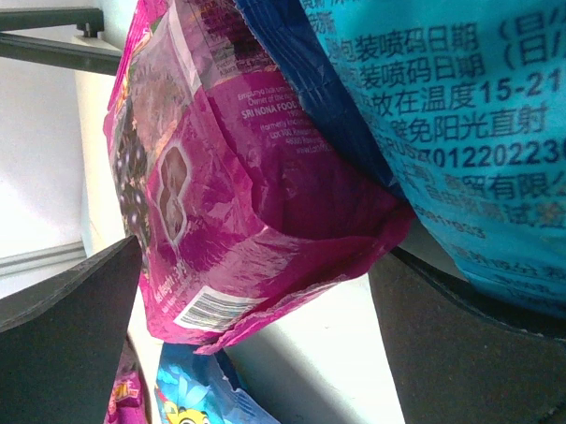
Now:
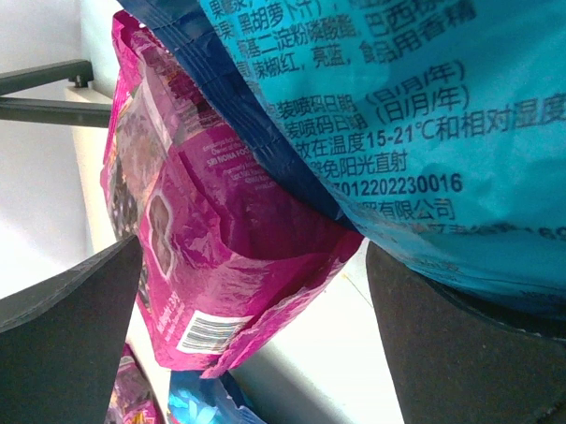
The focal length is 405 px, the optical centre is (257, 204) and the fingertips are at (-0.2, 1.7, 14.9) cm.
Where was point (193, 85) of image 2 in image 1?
[232, 17]
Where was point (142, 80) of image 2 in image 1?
[169, 9]
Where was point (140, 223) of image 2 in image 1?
[149, 177]
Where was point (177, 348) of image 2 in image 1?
[174, 321]
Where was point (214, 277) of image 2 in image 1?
[236, 252]
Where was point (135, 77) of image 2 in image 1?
[159, 5]
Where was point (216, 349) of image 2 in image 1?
[218, 327]
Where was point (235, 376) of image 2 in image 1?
[229, 354]
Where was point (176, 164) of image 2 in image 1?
[203, 111]
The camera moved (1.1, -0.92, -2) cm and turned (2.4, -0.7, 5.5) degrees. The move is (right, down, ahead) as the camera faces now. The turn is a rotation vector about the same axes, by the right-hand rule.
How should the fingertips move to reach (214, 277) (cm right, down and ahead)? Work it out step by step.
Match in image 1: (236, 252)
Lens distortion: small
With the camera's turn undone = (236, 252) rotated by (-2.4, 0.7, -5.5) degrees = (246, 271)
Parallax in x = 246 - 214 = 32 px
Pixels from centre = 246 - 257 = -11 px
Depth = (focal length * move right - pixels from centre * move ahead) / parallax = (405 * 1.1 - (-11) * (-2)) / 32 = (445.5 - 22) / 32 = 423.5 / 32 = 13.2 cm
Right of the camera = (x - centre x) * depth / focal length = (214 - 257) * 13.2 / 405 = -1.4 cm
Down from the camera = (y - centre y) * depth / focal length = (277 - 204) * 13.2 / 405 = 2.4 cm
From the fingertips = (right, down, depth) - fingertips = (-1.4, 2.4, 13.2) - (-0.2, 1.7, 14.9) = (-1.2, 0.7, -1.7) cm
Between the fingers? yes
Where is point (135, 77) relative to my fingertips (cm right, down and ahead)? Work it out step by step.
Match in image 1: (159, 5)
Lens distortion: small
With the camera's turn undone = (159, 5) rotated by (-2.4, 0.7, -5.5) degrees = (149, 36)
Parallax in y = 36 - 77 = -41 px
Pixels from centre = 36 - 204 = -168 px
Depth = (focal length * move down - pixels from centre * move ahead) / parallax = (405 * (-0.92) - (-168) * (-2)) / (-41) = (-372.6 - 336) / (-41) = -708.6 / (-41) = 17.3 cm
Right of the camera = (x - centre x) * depth / focal length = (135 - 257) * 17.3 / 405 = -5.2 cm
Down from the camera = (y - centre y) * depth / focal length = (77 - 204) * 17.3 / 405 = -5.4 cm
From the fingertips = (right, down, depth) - fingertips = (-5.2, -5.4, 17.3) - (-0.2, 1.7, 14.9) = (-5.0, -7.1, 2.4) cm
Between the fingers? no
